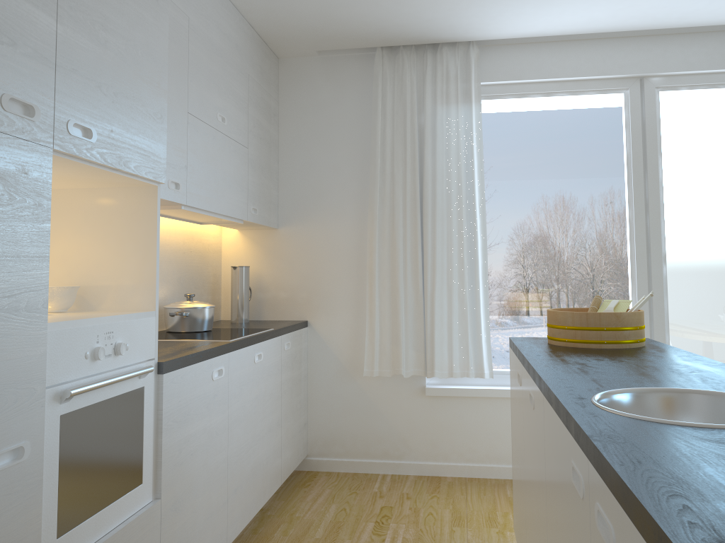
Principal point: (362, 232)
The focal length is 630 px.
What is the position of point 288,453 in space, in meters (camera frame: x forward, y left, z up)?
(3.56, 0.42, -1.26)

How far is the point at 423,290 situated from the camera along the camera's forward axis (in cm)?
391

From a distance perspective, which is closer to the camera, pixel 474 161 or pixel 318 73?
pixel 474 161

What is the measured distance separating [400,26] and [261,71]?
89cm

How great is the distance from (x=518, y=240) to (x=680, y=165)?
1.08 meters

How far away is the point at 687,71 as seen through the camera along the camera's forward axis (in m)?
3.81

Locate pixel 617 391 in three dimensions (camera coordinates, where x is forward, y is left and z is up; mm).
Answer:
(1499, -611, -382)

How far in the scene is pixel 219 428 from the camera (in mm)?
2559

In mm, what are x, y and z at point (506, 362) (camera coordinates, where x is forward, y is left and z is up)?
(3944, -907, -821)

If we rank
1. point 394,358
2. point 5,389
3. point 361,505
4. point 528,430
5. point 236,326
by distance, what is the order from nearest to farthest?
point 5,389 < point 528,430 < point 361,505 < point 236,326 < point 394,358

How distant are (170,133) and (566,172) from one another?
97.9 inches

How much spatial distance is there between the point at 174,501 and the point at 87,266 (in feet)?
2.83

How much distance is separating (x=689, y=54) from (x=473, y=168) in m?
1.48

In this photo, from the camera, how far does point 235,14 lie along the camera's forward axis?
3.41 m

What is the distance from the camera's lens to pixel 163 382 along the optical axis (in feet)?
6.87

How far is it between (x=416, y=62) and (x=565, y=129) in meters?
1.04

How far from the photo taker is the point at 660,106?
391 centimetres

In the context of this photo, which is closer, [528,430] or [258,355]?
[528,430]

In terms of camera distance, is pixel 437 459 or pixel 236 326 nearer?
pixel 236 326

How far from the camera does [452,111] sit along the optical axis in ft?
12.9

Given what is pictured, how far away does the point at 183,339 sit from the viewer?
112 inches

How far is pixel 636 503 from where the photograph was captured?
0.79 metres

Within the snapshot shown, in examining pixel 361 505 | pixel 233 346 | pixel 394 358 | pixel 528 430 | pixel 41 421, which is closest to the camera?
pixel 41 421
